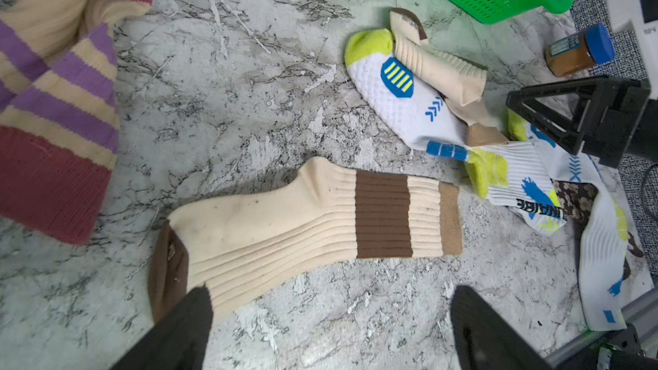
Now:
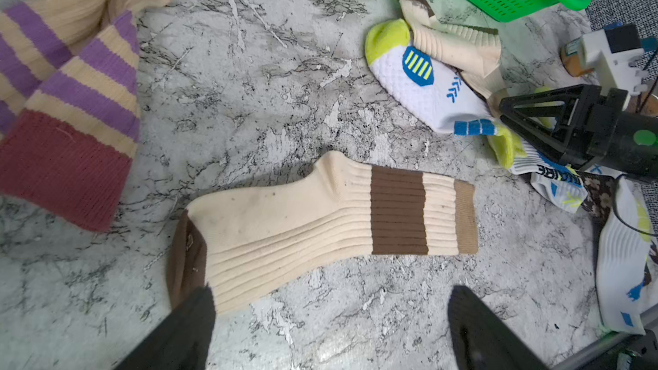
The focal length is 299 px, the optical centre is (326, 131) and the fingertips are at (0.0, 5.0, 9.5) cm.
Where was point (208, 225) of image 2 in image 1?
[190, 234]
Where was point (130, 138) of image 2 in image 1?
[108, 150]
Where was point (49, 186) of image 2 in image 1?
[25, 201]
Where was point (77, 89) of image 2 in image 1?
[52, 103]
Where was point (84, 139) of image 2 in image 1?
[60, 152]
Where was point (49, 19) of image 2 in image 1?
[23, 32]
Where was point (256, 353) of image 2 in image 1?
[240, 360]
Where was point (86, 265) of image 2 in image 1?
[66, 278]
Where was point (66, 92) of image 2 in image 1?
[40, 106]
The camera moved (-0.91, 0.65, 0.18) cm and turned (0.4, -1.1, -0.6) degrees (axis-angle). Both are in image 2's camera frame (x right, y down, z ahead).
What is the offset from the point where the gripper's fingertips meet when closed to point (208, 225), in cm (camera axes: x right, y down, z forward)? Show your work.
Match in image 1: (190, 234)
Lens distortion: small, but non-square pixels can throw off triangulation
Estimated depth: about 21.0 cm
Right of the camera: about -8.3 cm
Down from the camera: about 6.2 cm
Offset = (right, down, depth) - fingertips = (-8.3, 6.2, 21.0) - (0.0, 5.0, 9.5) = (-8.3, 1.2, 11.5) cm
If I closed now, would that point be between the fingertips? no
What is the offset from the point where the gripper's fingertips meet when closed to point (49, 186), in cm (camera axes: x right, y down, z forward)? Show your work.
Match in image 1: (25, 201)
Lens distortion: small
Without the rotation = (25, 201) rotated by (-0.4, 1.1, 0.6) degrees = (35, 199)
Disparity in x = 35 - 49 = -14 px
Pixels from centre = 35 - 326 = -291 px
Depth = (focal length * move right - pixels from centre * move ahead) / disparity = (299 * (-0.91) - (-291) * 0.18) / (-14) = (-272.09 - (-52.38)) / (-14) = -219.71 / (-14) = 15.7 cm
Right of the camera: about -14.6 cm
Down from the camera: about 2.7 cm
Offset = (right, down, depth) - fingertips = (-14.6, 2.7, 15.7) - (0.0, 5.0, 9.5) = (-14.6, -2.3, 6.2) cm
If I closed now, would that point be between the fingertips? no
